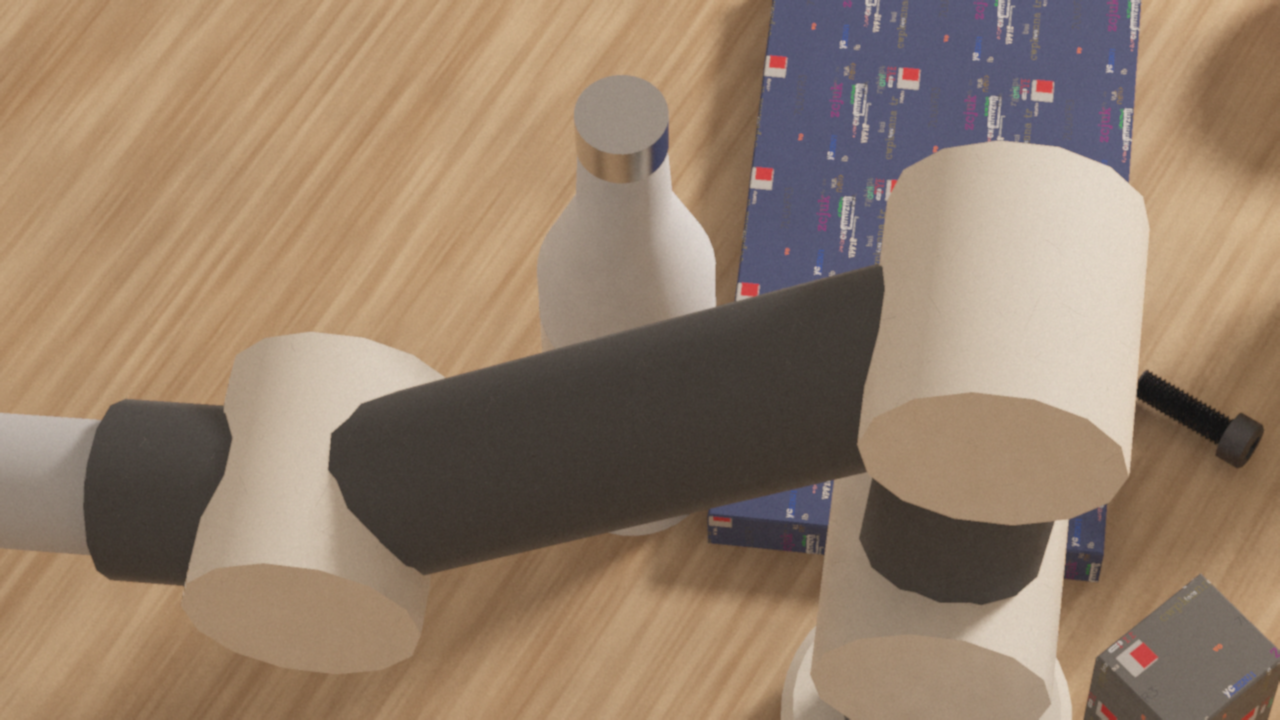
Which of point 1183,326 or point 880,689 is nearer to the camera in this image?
point 880,689

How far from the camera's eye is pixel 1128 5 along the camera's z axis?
4.929 feet

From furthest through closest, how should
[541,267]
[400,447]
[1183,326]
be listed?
[1183,326]
[541,267]
[400,447]

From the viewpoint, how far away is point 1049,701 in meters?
1.230

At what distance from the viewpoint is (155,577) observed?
124.8 centimetres

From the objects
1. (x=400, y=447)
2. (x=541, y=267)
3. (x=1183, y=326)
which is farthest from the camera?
(x=1183, y=326)

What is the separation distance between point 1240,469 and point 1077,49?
17.9cm

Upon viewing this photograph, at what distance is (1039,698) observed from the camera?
48.39 inches

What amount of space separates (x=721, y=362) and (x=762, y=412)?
0.066 feet

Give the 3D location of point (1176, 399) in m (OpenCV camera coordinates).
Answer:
(0.196, 0.014, 1.425)

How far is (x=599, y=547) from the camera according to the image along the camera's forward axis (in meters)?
1.414

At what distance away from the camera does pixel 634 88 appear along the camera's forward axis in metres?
1.236

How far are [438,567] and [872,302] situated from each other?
7.23 inches

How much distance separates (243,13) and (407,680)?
29.8cm

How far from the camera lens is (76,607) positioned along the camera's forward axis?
140.5 cm

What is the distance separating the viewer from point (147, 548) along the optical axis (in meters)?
1.235

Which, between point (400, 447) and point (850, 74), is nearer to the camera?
point (400, 447)

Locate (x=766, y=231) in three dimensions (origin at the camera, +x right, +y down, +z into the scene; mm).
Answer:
(47, -48, 1454)

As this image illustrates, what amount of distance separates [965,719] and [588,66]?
1.229 ft

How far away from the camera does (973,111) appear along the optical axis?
58.23 inches

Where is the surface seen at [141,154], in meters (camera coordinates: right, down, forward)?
(-0.192, -0.079, 1.502)

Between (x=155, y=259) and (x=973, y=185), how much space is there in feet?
1.527

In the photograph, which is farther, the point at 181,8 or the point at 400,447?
the point at 181,8
